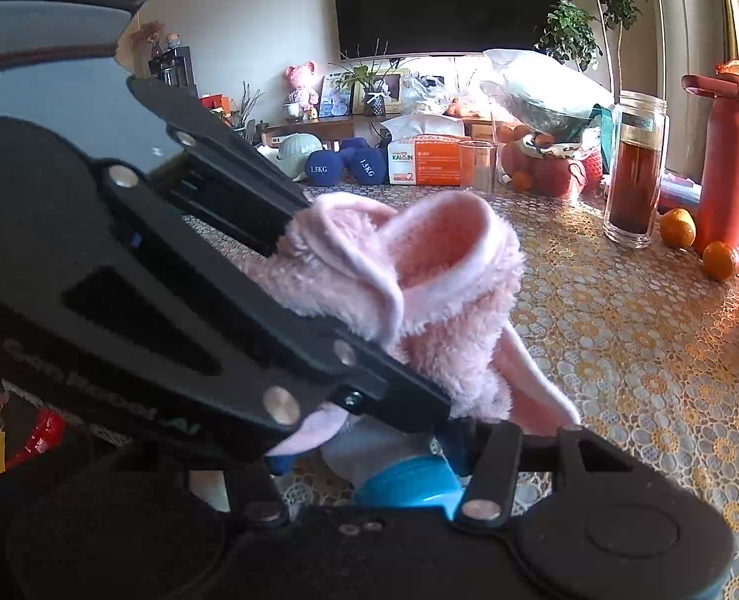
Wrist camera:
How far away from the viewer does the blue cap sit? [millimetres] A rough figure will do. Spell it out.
One hundred eleven millimetres
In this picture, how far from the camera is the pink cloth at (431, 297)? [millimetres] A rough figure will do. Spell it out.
Ninety-three millimetres
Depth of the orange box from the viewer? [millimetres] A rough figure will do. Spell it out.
Five hundred thirty-six millimetres
